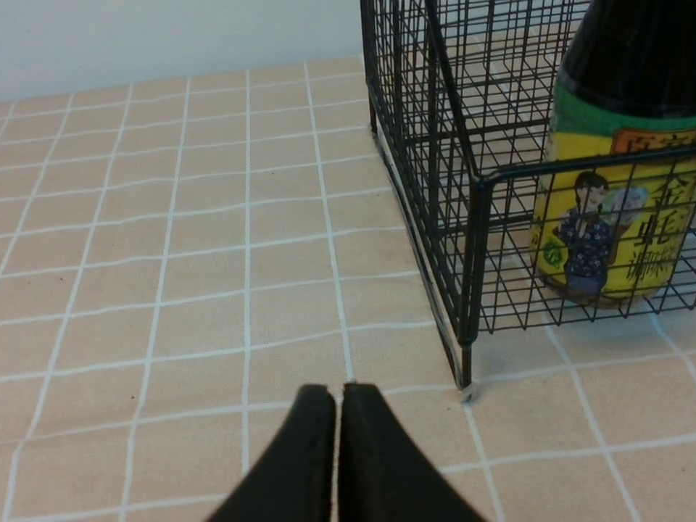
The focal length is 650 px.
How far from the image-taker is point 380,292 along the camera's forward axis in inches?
14.07

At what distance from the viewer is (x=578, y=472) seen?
10.59 inches

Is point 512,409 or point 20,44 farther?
point 20,44

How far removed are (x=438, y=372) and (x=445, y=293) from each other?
0.124 feet

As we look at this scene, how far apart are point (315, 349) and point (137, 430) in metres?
0.092

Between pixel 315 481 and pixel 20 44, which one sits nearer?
pixel 315 481

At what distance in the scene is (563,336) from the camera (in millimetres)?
324

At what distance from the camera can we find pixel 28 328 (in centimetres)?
35.2

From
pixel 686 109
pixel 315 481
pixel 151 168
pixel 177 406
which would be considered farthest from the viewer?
pixel 151 168

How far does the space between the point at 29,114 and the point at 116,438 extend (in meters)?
0.359

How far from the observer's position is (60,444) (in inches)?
11.53

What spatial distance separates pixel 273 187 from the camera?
44.2 centimetres

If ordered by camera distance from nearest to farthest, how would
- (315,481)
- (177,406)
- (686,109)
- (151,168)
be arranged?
1. (315,481)
2. (686,109)
3. (177,406)
4. (151,168)

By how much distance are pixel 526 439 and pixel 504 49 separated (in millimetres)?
335

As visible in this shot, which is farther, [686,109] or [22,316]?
[22,316]

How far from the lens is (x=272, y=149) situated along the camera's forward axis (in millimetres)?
478

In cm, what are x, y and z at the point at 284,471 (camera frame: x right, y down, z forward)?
(-0.8, 2.7, 8.4)

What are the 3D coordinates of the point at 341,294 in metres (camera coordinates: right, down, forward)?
(-0.004, 0.019, 0.358)

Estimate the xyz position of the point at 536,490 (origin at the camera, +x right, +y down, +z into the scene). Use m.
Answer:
(0.075, 0.092, 0.264)

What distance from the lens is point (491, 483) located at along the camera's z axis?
0.876 feet

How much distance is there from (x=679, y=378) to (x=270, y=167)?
28.5cm

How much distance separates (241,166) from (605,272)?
264 millimetres

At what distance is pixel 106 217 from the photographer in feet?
1.406
